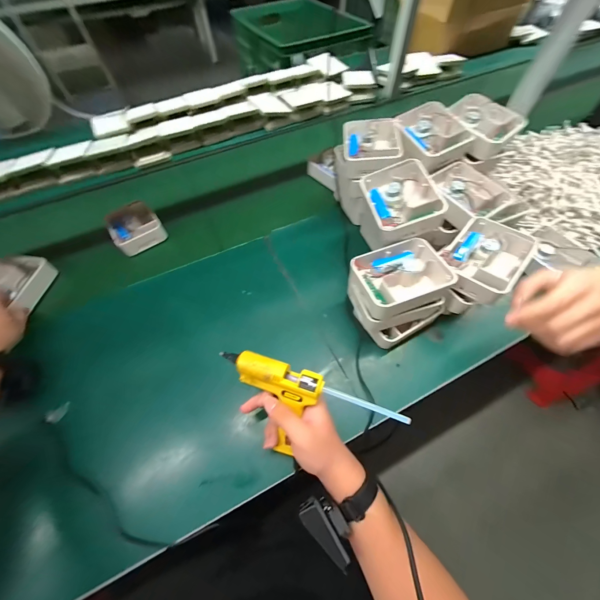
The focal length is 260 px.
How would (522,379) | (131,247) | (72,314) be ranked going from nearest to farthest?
1. (72,314)
2. (131,247)
3. (522,379)

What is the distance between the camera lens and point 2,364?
392 millimetres

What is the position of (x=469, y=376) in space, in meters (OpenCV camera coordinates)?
(0.730, 0.330, 1.104)

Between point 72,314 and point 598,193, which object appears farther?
point 598,193

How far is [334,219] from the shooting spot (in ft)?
1.985

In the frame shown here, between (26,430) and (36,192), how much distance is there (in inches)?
28.10

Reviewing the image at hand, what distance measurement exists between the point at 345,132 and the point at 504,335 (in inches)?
18.47

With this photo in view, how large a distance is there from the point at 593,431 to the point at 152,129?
5.989 ft

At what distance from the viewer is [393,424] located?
0.599 meters

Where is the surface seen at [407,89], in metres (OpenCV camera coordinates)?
(0.400, -0.786, 0.960)

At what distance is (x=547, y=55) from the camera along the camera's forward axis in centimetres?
53.0

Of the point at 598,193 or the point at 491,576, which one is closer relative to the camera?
the point at 598,193

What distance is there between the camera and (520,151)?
63.0 cm

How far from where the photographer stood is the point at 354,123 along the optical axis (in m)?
0.505

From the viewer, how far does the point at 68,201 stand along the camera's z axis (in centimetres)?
74.3

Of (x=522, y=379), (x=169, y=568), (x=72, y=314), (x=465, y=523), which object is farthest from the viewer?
(x=522, y=379)

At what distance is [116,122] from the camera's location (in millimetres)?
841

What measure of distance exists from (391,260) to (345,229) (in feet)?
0.679

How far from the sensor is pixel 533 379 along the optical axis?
39.76 inches

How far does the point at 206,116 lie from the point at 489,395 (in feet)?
4.946

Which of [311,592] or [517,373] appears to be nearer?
[311,592]

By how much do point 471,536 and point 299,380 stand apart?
1.101m

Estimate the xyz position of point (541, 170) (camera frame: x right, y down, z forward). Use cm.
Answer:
(55.2, -29.6, 58.8)
